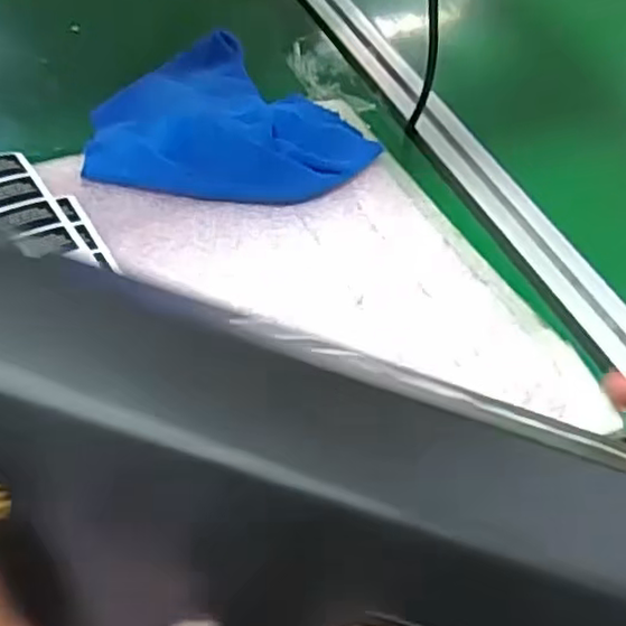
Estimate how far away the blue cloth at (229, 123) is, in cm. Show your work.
Edges: (98, 106), (380, 153)
Actual size: about 21.4 cm
Size in pixels = sqrt((380 - 98)^2 + (153 - 106)^2) = 286 px
Focal length: about 710 px
Depth = focal length * actual size / size in pixels = 710 * 21.4 / 286 = 53.1 cm
